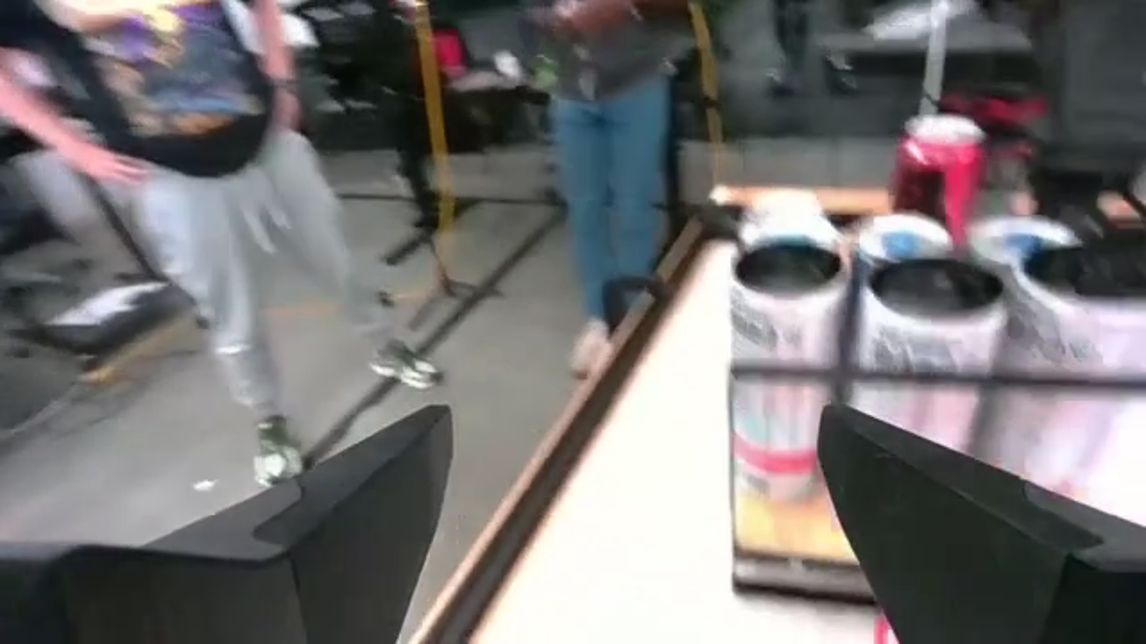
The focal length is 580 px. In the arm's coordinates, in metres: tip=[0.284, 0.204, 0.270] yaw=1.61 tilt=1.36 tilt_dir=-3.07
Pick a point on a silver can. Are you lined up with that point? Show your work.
Silver can: at (790, 278)
Where the gripper would land, going straight down: below the picture
Error right in the picture ≈ 0.084 m
Error up in the picture ≈ 0.174 m
Picture right, in the arm's axes = (cos(yaw), sin(yaw)) = (cos(1.61), sin(1.61)) = (-0.039, 0.999)
Picture up, in the arm's axes = (-sin(yaw), cos(yaw)) = (-0.999, -0.039)
Move = error right × picture right + error up × picture up = 0.084 × (-0.039, 0.999) + 0.174 × (-0.999, -0.039) = (-0.177, 0.077) m
Target = tip + move = (0.284, 0.204) + (-0.177, 0.077) = (0.107, 0.281) m
Distance to move = √((-0.177)² + 0.077²) = 0.193 m
Lined up (within 0.02 m)? 0.193 ≥ 0.02, so no
